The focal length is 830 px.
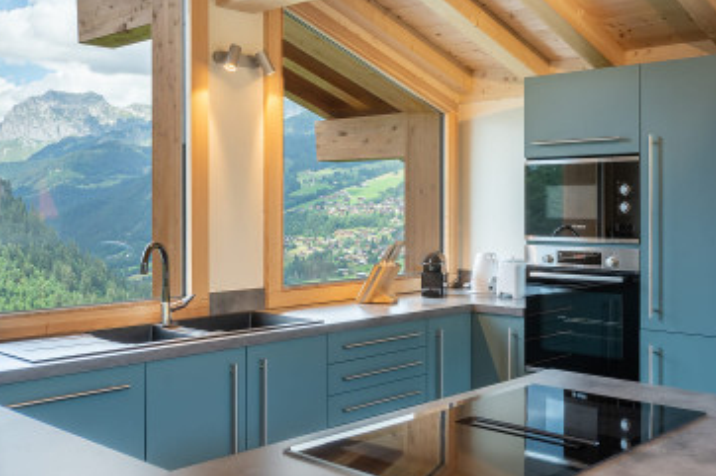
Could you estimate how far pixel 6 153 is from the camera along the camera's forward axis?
3.28 metres

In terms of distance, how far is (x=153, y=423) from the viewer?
291cm

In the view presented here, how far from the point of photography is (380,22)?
429cm

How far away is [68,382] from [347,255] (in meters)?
1.96

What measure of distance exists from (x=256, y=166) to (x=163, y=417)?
136cm

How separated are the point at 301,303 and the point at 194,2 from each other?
1468 mm

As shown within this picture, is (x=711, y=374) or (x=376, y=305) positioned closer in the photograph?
(x=711, y=374)

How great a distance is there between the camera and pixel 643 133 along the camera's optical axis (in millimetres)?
3563

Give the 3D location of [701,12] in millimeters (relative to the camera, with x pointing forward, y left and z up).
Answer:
(3398, -1462, 963)

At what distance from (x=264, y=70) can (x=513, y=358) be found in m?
1.78

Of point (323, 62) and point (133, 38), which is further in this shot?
point (323, 62)

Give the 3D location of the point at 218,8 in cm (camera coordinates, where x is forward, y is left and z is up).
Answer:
(376, 61, 102)

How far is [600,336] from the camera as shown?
3.74 meters

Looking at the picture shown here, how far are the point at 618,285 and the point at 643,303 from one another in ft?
0.47

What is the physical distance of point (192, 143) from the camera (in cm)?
368

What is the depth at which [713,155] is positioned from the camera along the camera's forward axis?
3.33 meters

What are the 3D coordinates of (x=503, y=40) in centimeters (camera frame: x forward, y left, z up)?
(411, -73, 99)

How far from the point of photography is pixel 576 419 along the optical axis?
1.73m

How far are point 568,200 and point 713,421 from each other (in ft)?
7.35

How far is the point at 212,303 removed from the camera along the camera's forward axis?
3.76m
